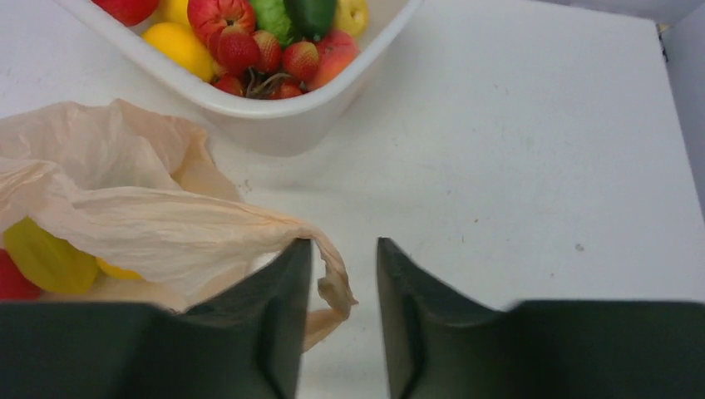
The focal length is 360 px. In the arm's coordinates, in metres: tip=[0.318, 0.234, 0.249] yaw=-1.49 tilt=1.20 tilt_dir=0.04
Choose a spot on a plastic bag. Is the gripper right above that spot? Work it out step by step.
Plastic bag: at (167, 212)
Going straight down, the gripper lands at: (321, 289)
Gap right in the image ≈ -0.073 m
Gap up in the image ≈ 0.012 m
Image right, in the arm's axes = (cos(yaw), sin(yaw)) = (cos(-1.49), sin(-1.49)) = (0.081, -0.997)
Image up, in the arm's axes = (-sin(yaw), cos(yaw)) = (0.997, 0.081)
Move = gap right × image right + gap up × image up = -0.073 × (0.081, -0.997) + 0.012 × (0.997, 0.081) = (0.006, 0.074) m
Goal = tip + move = (0.318, 0.234) + (0.006, 0.074) = (0.324, 0.308) m
Distance to move = √(0.006² + 0.074²) = 0.074 m
Lined up (within 0.02 m)? 0.074 ≥ 0.02, so no
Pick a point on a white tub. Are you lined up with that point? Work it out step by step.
White tub: at (280, 126)
Going straight down, the gripper lands at: (321, 289)
Gap right in the image ≈ -0.043 m
Gap up in the image ≈ 0.133 m
Image right, in the arm's axes = (cos(yaw), sin(yaw)) = (cos(-1.49), sin(-1.49)) = (0.081, -0.997)
Image up, in the arm's axes = (-sin(yaw), cos(yaw)) = (0.997, 0.081)
Move = gap right × image right + gap up × image up = -0.043 × (0.081, -0.997) + 0.133 × (0.997, 0.081) = (0.129, 0.054) m
Goal = tip + move = (0.318, 0.234) + (0.129, 0.054) = (0.447, 0.288) m
Distance to move = √(0.129² + 0.054²) = 0.140 m
Lined up (within 0.02 m)? 0.140 ≥ 0.02, so no
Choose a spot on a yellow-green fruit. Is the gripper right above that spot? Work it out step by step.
Yellow-green fruit: at (60, 268)
Going straight down, the gripper lands at: (321, 289)
Gap right in the image ≈ -0.236 m
Gap up in the image ≈ 0.013 m
Image right, in the arm's axes = (cos(yaw), sin(yaw)) = (cos(-1.49), sin(-1.49)) = (0.081, -0.997)
Image up, in the arm's axes = (-sin(yaw), cos(yaw)) = (0.997, 0.081)
Move = gap right × image right + gap up × image up = -0.236 × (0.081, -0.997) + 0.013 × (0.997, 0.081) = (-0.006, 0.236) m
Goal = tip + move = (0.318, 0.234) + (-0.006, 0.236) = (0.312, 0.470) m
Distance to move = √((-0.006)² + 0.236²) = 0.236 m
Lined up (within 0.02 m)? 0.236 ≥ 0.02, so no
